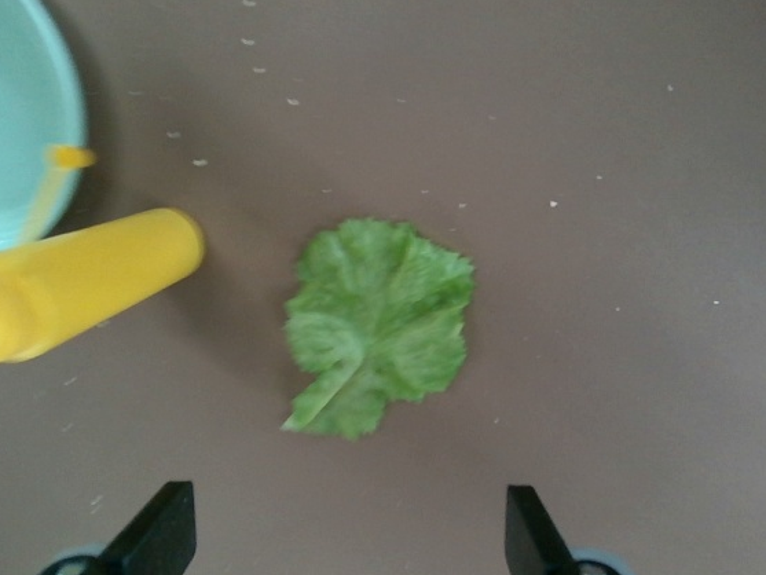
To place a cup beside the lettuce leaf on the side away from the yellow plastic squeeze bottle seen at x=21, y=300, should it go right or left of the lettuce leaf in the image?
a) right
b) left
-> a) right
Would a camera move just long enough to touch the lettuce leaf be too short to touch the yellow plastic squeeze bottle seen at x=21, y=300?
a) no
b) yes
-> a) no
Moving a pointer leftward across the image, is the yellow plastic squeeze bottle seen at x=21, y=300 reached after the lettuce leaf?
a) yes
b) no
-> a) yes
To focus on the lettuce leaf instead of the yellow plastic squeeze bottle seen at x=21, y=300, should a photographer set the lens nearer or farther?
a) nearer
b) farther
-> b) farther
